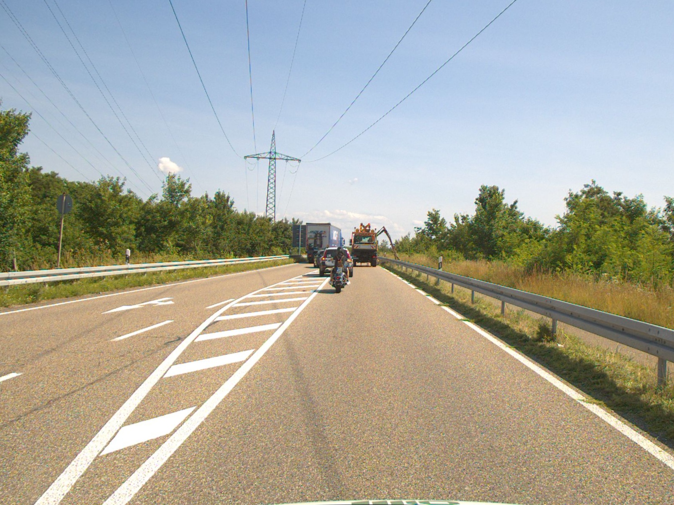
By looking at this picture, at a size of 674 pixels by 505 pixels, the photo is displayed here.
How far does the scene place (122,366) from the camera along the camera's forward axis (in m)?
8.74

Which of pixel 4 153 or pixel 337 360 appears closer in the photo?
pixel 337 360

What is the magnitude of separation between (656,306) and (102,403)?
11940 millimetres

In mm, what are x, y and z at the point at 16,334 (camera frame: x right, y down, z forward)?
(-5400, 1317, 11742)

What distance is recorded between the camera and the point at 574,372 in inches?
328

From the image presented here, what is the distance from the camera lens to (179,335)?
38.9ft

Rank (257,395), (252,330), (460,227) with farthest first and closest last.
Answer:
(460,227)
(252,330)
(257,395)

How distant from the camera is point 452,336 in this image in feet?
39.1

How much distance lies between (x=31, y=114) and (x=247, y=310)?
483 inches

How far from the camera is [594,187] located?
1718 inches

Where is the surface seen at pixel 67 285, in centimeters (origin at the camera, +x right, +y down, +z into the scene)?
(-788, 91, 2032)

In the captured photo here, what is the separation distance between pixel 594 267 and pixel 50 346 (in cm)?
2185

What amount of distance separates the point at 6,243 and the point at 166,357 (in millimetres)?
16618

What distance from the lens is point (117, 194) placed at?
40077 millimetres

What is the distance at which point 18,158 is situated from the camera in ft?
82.2

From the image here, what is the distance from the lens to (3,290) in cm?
1704

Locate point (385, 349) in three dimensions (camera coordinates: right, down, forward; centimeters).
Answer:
(74, 142, 1042)

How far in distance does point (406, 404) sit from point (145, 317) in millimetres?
9277

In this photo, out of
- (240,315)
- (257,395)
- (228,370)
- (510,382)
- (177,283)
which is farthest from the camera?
(177,283)

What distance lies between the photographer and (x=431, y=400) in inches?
273

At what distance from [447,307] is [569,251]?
13.4 m

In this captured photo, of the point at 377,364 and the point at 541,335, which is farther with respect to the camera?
the point at 541,335

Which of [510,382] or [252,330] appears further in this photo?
[252,330]
